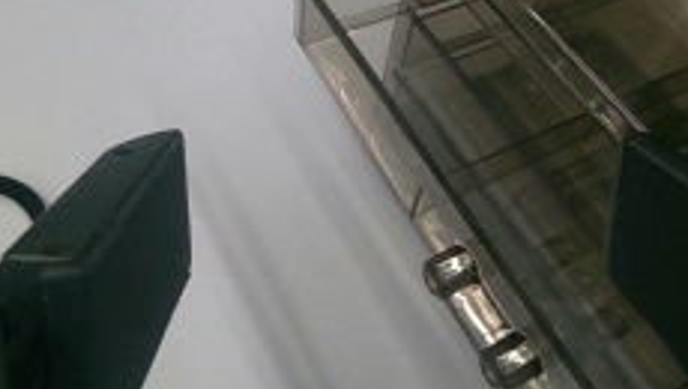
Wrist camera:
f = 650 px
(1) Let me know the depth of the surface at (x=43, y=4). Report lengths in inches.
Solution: 12.2 in
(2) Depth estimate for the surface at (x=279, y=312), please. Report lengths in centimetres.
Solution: 24.4 cm
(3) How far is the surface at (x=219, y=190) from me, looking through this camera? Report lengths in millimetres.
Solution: 268 mm
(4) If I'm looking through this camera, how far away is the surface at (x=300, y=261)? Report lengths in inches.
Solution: 10.0 in
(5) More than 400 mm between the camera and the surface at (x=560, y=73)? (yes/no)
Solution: no
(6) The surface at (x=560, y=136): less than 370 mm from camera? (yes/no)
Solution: yes
